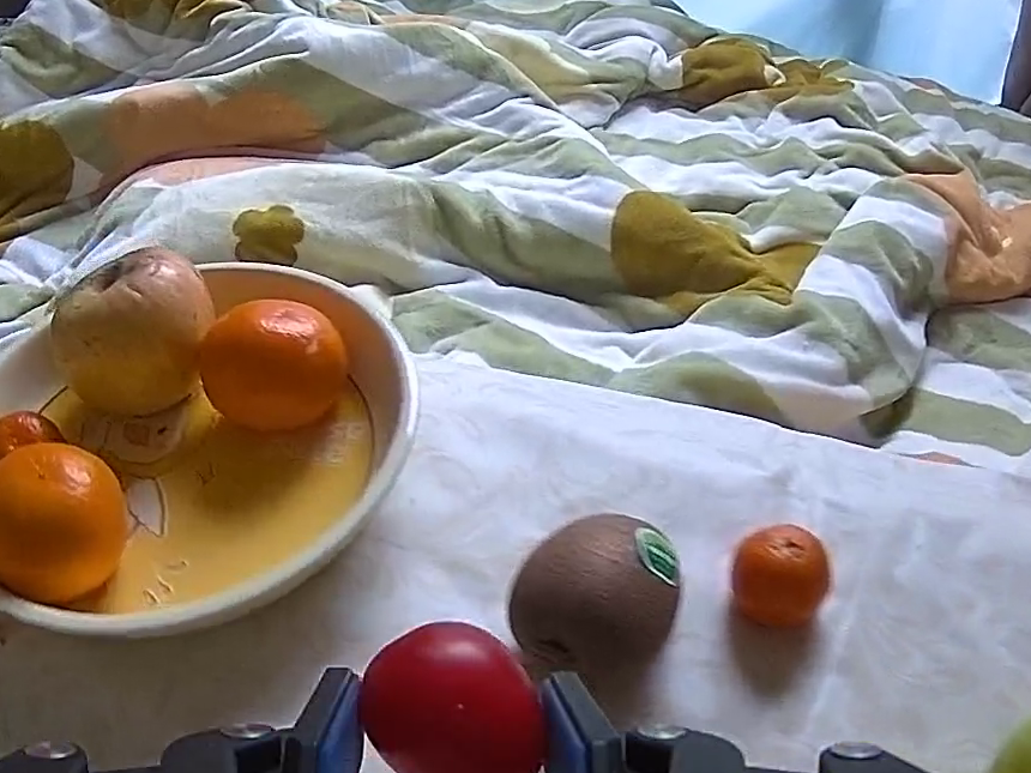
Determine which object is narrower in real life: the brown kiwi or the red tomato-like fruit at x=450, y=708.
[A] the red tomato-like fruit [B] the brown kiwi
A

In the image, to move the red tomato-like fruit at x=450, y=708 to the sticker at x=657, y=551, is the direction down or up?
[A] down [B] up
B

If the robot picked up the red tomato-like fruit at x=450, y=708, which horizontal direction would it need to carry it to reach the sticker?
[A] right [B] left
A

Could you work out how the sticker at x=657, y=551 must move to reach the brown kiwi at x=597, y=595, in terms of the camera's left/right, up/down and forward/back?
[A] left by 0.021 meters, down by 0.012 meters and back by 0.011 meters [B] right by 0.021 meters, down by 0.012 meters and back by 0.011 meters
A

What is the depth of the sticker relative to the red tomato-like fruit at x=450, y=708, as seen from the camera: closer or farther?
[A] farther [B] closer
A

